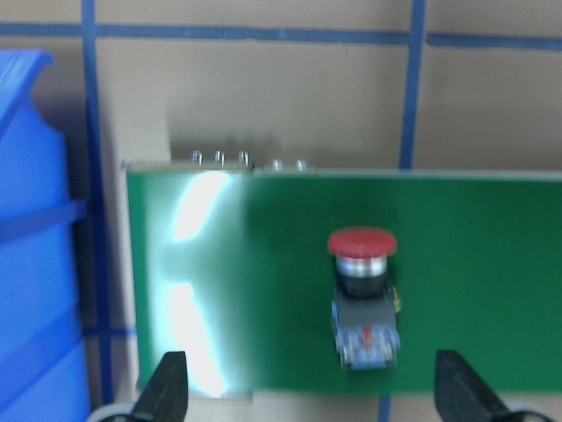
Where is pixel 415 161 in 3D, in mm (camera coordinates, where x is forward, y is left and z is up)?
(314, -102, 40)

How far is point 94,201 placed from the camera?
1.054 ft

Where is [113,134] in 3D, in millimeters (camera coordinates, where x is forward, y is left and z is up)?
(312, 130, 60)

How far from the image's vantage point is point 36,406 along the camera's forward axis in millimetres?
273

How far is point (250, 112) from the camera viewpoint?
0.309m

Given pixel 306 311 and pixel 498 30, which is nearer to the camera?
pixel 306 311

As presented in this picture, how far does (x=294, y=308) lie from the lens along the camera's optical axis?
264 mm

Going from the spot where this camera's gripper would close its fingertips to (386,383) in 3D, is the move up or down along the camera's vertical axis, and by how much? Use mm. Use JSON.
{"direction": "down", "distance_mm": 57}

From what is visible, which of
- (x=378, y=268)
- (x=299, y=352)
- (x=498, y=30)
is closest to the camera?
(x=378, y=268)

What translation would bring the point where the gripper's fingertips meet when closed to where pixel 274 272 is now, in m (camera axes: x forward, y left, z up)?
(0.100, 0.018, 0.020)

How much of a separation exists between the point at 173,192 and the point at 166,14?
0.141 meters

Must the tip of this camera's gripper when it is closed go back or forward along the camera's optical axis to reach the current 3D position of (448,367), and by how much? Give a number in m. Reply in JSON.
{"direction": "back", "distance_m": 0.026}

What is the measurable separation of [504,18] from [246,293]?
0.886ft

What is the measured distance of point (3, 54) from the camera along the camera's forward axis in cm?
25.4

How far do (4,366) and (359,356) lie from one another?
0.214 m

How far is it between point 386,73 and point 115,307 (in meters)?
0.284

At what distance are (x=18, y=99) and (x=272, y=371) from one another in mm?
228

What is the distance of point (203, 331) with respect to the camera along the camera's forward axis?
0.878 ft

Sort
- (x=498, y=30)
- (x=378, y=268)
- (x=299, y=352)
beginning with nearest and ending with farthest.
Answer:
(x=378, y=268) → (x=299, y=352) → (x=498, y=30)

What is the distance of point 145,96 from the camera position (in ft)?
1.008

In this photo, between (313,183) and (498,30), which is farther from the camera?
(498,30)

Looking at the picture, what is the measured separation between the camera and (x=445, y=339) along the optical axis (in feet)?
0.876

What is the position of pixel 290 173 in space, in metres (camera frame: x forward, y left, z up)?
(0.248, -0.004, 0.024)

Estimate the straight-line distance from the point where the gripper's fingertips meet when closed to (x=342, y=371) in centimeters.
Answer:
12.3

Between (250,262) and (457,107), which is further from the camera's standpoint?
(457,107)

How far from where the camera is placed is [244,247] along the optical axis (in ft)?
0.845

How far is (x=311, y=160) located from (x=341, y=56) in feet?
0.259
